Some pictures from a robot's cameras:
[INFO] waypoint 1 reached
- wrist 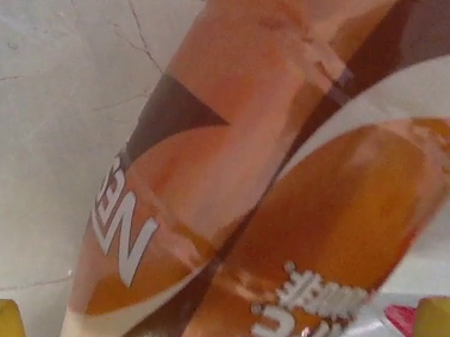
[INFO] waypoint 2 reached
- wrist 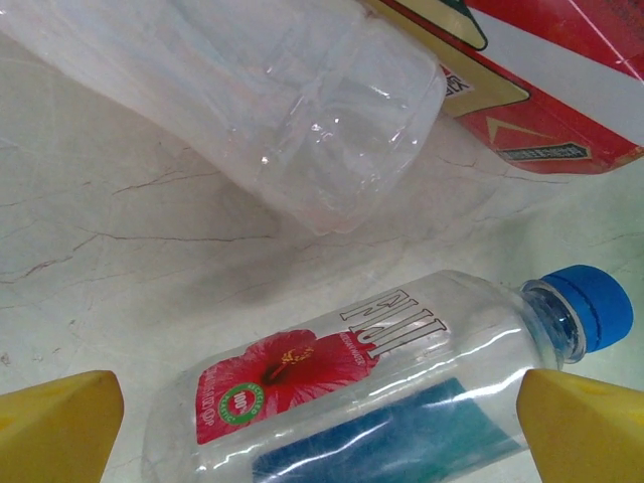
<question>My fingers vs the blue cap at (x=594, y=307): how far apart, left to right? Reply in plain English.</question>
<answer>The left/right displacement of the blue cap at (x=594, y=307) relative to the tool tip is 9.2 cm to the right.</answer>
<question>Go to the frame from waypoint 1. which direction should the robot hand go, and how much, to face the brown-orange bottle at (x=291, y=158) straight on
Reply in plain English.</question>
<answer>Aligning the claw with the brown-orange bottle at (x=291, y=158) in the gripper's own frame takes 1.0 cm to the right and 4.2 cm up.</answer>
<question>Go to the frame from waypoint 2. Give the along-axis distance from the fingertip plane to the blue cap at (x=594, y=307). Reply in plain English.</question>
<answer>Only counting the approach direction, the blue cap at (x=594, y=307) is forward of the fingertip plane by 4.0 cm.</answer>
